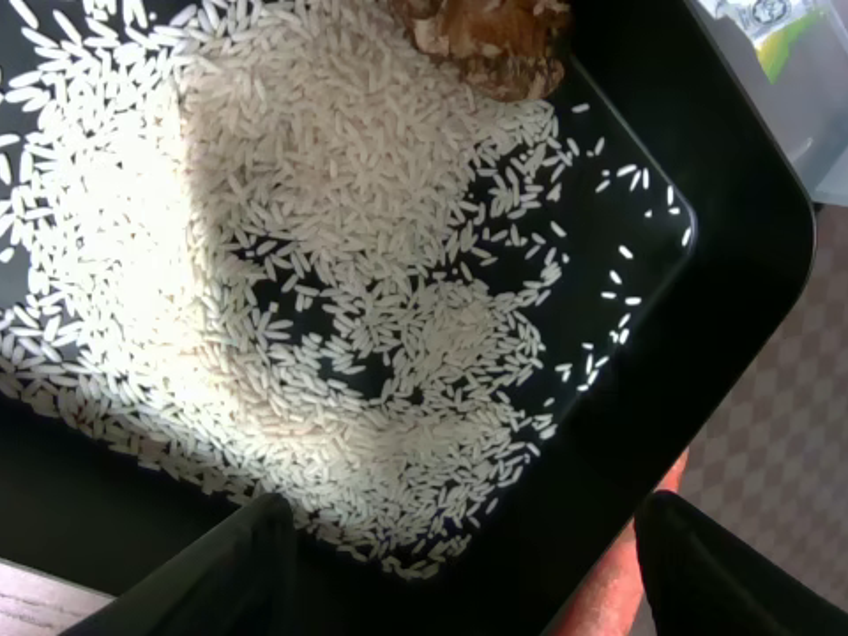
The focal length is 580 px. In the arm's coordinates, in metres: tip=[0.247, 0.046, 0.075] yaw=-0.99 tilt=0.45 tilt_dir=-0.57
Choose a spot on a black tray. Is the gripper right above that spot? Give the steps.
Black tray: at (16, 492)
Where the gripper would land: (349, 362)
Error right in the image ≈ -0.078 m
Error up in the image ≈ -0.011 m
Image right, in the arm's axes = (cos(yaw), sin(yaw)) = (cos(-0.99), sin(-0.99)) = (0.549, -0.836)
Image up, in the arm's axes = (-sin(yaw), cos(yaw)) = (0.836, 0.549)
Move = error right × image right + error up × image up = -0.078 × (0.549, -0.836) + (-0.011) × (0.836, 0.549) = (-0.052, 0.059) m
New position = tip + move = (0.247, 0.046) + (-0.052, 0.059) = (0.195, 0.105) m
Length of the move = √((-0.052)² + 0.059²) = 0.079 m
Lined up (within 0.02 m)? 0.079 ≥ 0.02, so no
